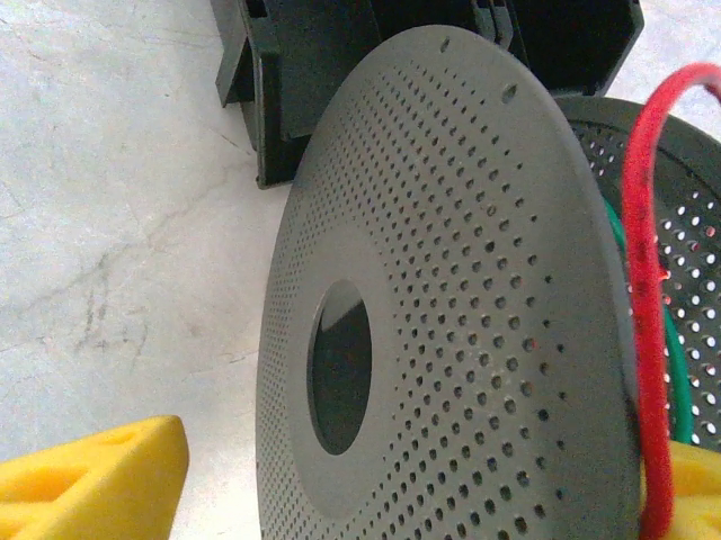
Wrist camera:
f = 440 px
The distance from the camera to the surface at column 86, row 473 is 6.9 cm.
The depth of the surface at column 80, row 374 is 19.9 cm.
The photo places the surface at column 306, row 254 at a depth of 17.1 cm.
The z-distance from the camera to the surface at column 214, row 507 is 21.7 cm.
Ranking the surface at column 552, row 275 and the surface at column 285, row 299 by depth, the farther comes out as the surface at column 285, row 299.
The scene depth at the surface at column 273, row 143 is 19.5 cm.
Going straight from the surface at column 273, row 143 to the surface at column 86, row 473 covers 15.4 cm.
